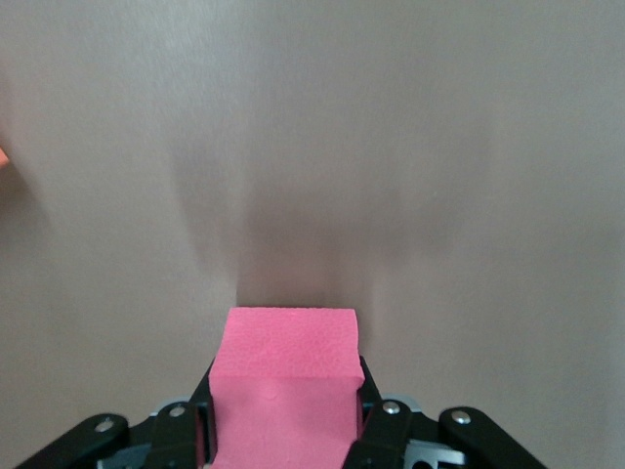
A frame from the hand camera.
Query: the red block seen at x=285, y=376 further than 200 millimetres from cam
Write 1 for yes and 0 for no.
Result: 0
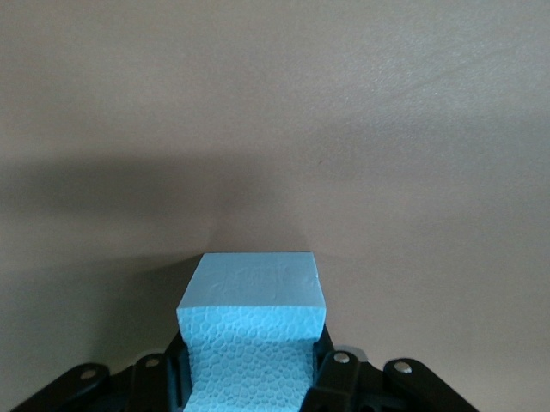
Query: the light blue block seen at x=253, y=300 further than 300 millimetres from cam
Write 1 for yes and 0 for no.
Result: 0
